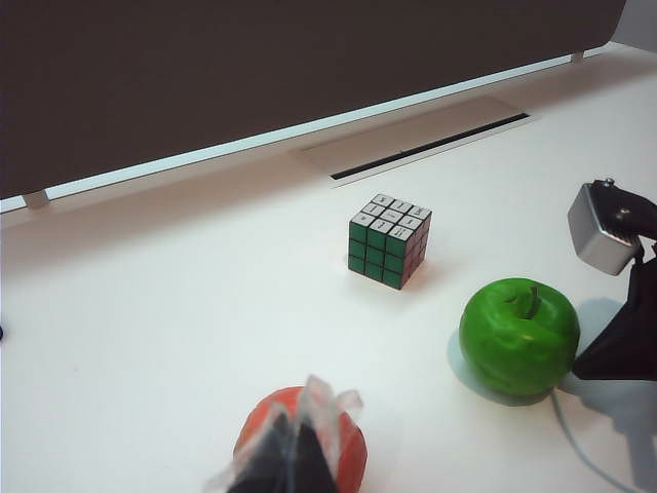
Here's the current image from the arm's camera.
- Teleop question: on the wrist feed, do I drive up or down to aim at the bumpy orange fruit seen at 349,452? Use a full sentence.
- To aim directly at the bumpy orange fruit seen at 349,452, the end effector must shift, in its own camera frame, down.
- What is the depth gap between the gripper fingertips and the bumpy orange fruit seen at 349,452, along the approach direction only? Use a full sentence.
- Counting only the direction the gripper points, the bumpy orange fruit seen at 349,452 is ahead of the jaw tips by 10.0 cm.
